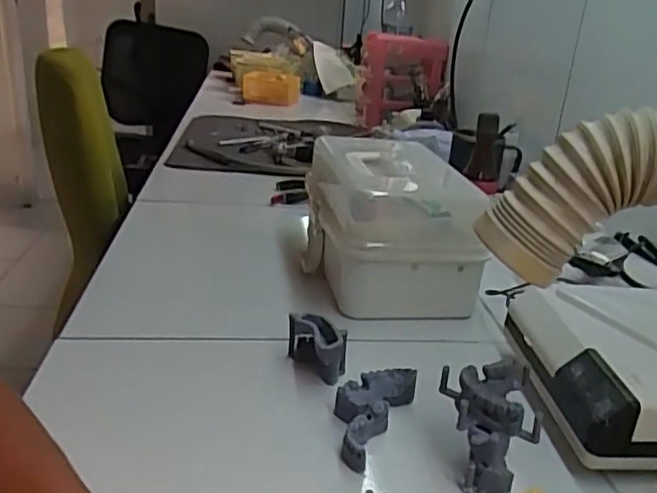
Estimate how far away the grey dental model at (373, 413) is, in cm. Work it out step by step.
Edge pixels: (416, 369), (348, 468)
Physical size ≈ 8.9 cm
Size in pixels = √((416 − 348)² + (468 − 369)²) = 120 px
Focal length ≈ 650 px
Distance from the camera = focal length × physical size / size in pixels = 650 × 8.9 / 120 = 48.2 cm
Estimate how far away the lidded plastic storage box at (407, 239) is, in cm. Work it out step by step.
Edge pixels: (302, 254), (490, 254)
Physical size ≈ 21.0 cm
Size in pixels = 490 − 302 = 188 px
Distance from the camera = focal length × physical size / size in pixels = 650 × 21.0 / 188 = 72.6 cm
